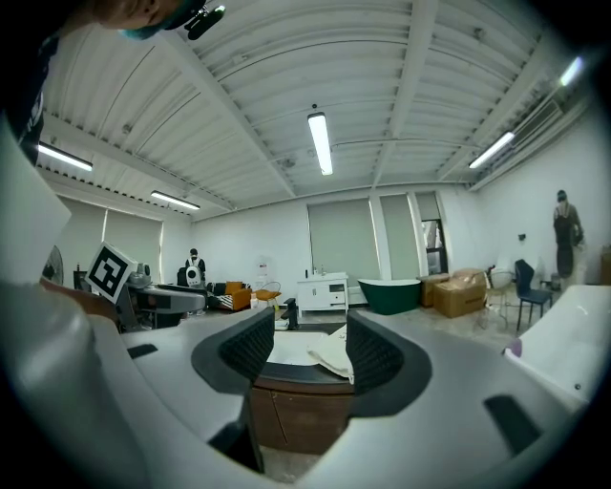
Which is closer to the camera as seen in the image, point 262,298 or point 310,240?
point 262,298

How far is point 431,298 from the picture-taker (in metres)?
2.072

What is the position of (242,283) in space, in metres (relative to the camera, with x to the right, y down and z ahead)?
(-1.697, 1.088, 3.543)

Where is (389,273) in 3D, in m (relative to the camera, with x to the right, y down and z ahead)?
(1.783, 0.695, 2.882)

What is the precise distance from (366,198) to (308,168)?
161.1cm

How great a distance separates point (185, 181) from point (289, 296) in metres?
3.398

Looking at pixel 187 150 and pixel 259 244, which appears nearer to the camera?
pixel 187 150

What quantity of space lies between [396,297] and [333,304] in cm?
115.3

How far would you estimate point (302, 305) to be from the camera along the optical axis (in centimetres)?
271.1

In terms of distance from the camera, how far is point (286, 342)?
2.333 ft

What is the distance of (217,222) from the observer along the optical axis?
13.231 ft

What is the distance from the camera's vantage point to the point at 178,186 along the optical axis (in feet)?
7.117

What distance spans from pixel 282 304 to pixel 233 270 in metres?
1.639

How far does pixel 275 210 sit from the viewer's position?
11.967 ft

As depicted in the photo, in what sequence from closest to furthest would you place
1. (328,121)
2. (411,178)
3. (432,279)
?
(328,121) < (432,279) < (411,178)

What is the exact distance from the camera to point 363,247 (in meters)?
3.180

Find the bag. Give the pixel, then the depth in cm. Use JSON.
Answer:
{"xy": [330, 355], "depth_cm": 43.3}

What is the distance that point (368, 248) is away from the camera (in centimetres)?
315.4
